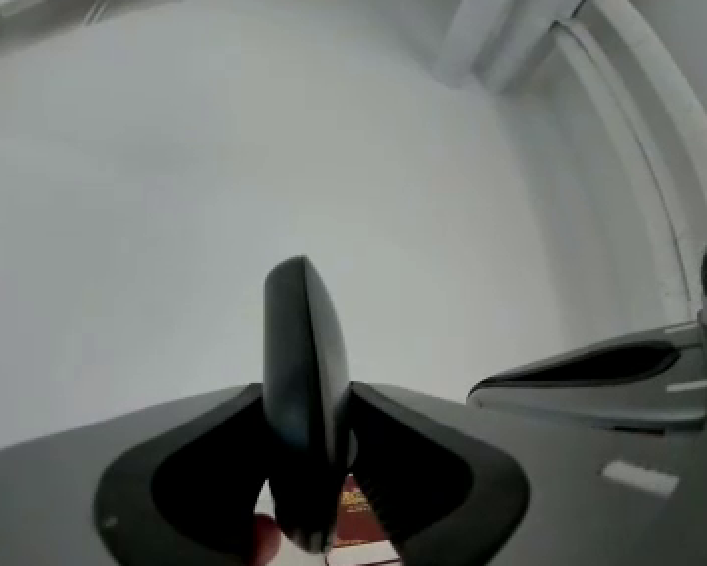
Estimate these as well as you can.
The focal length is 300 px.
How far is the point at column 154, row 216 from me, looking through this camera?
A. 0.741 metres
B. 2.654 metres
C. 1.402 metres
A
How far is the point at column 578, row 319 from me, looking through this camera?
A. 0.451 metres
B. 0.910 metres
B
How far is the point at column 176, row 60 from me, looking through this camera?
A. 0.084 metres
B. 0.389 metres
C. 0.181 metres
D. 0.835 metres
D
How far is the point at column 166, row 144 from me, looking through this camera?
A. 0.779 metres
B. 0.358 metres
A
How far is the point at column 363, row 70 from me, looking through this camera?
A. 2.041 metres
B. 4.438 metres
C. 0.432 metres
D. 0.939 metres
D
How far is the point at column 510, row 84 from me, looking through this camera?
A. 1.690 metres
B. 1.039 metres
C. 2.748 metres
B
